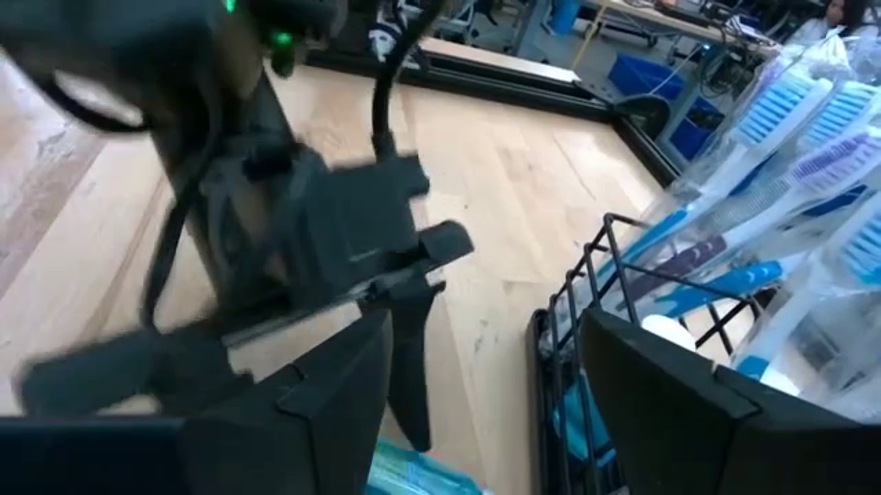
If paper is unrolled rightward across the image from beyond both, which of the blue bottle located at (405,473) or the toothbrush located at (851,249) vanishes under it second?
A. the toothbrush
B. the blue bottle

A. the toothbrush

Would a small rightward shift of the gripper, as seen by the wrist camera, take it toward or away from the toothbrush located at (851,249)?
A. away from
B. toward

B. toward

